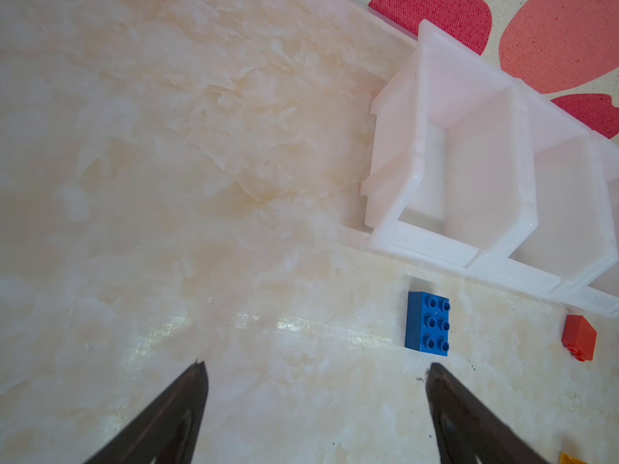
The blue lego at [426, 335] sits 22.8 centimetres from the camera.
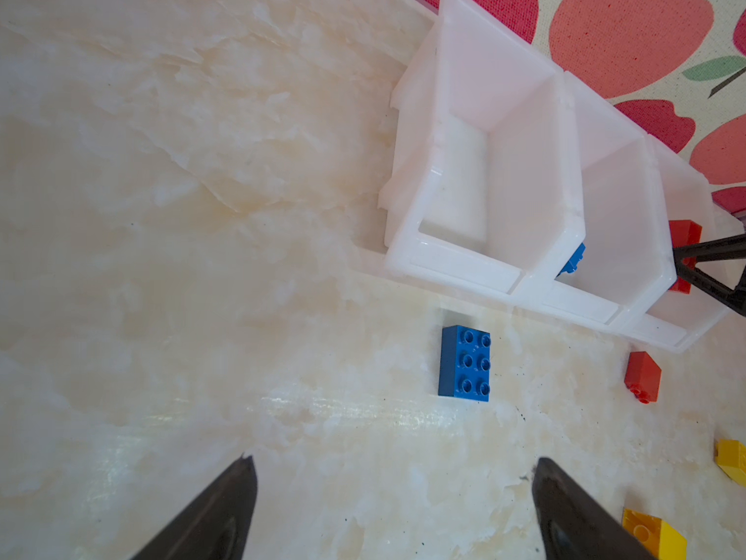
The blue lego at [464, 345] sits 24.1 centimetres from the camera.
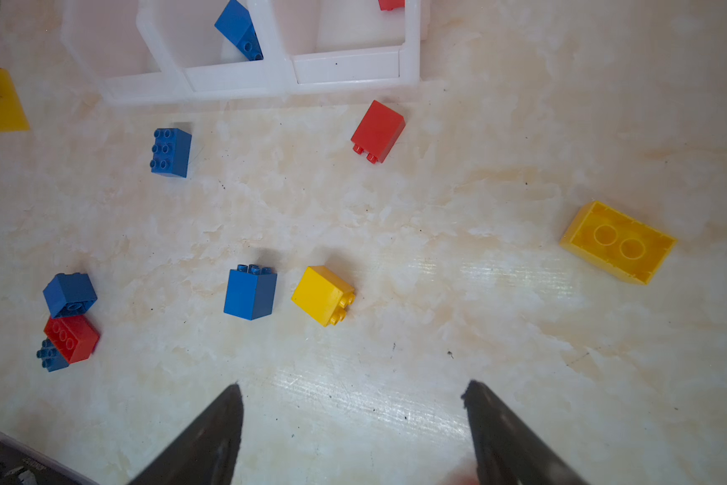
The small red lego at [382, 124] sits 24.2 centimetres from the camera.
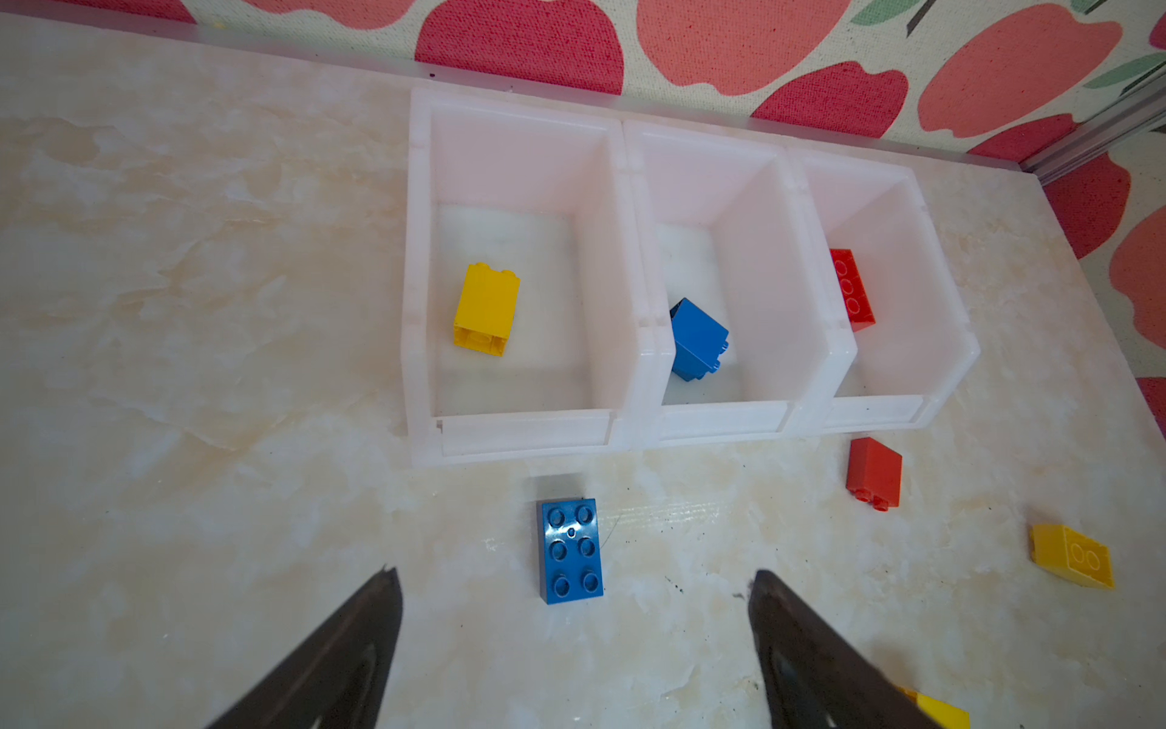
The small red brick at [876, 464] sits 30.3 centimetres from the camera.
